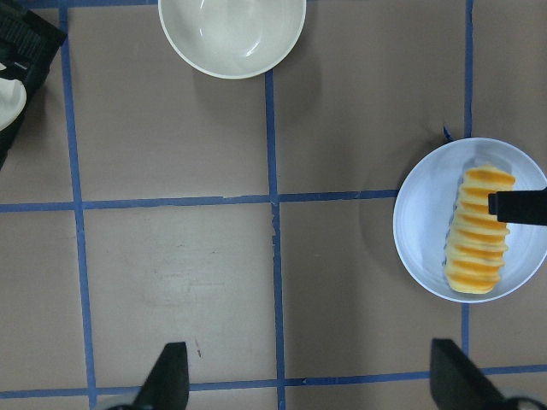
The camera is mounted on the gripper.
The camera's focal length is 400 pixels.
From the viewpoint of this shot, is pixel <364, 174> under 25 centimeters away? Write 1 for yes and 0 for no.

0

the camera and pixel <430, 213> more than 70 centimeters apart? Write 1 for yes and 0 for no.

0

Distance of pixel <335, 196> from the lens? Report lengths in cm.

I'd estimate 49.2 centimeters.

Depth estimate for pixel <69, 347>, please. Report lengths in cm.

About 49.8 centimeters from the camera.

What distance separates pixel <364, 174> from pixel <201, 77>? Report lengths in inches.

Around 9.1 inches.

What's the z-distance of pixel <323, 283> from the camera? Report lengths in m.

Close to 0.501 meters.

